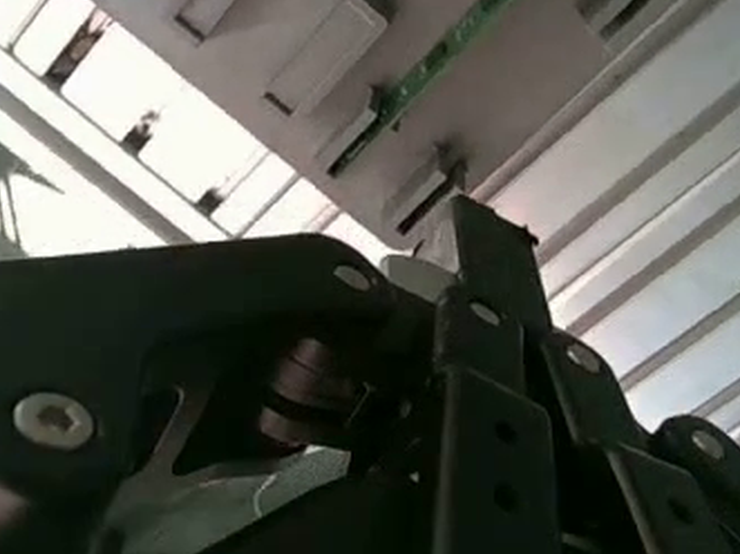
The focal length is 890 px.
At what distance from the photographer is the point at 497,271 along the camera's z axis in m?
0.149

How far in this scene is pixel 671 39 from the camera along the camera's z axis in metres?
0.338

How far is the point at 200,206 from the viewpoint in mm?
395

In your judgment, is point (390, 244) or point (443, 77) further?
point (390, 244)

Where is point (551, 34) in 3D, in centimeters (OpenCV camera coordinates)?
(6.9, -9.2, 33.4)

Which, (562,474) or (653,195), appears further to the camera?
(653,195)

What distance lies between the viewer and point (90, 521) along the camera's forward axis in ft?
0.244

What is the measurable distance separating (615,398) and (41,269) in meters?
0.078

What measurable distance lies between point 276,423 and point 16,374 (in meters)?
0.040

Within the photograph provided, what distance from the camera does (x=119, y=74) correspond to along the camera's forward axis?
0.367 m

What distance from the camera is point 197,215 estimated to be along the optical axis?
1.295 ft

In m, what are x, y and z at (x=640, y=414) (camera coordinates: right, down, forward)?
(0.133, 0.067, 0.426)

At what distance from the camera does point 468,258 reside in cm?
15.0

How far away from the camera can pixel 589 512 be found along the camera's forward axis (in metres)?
0.102

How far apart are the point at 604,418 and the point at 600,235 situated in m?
0.275

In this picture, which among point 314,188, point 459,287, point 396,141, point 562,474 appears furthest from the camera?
point 314,188

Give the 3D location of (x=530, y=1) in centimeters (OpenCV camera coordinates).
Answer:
(6.0, -10.3, 32.9)

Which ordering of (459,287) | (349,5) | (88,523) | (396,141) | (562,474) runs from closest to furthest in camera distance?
(88,523)
(562,474)
(459,287)
(349,5)
(396,141)

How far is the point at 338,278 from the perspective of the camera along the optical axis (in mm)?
117

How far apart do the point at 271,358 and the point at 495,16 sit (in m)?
0.250

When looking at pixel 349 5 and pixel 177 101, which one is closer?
pixel 349 5

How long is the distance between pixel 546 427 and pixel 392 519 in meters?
0.024

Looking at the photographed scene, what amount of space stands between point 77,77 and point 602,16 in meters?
0.209
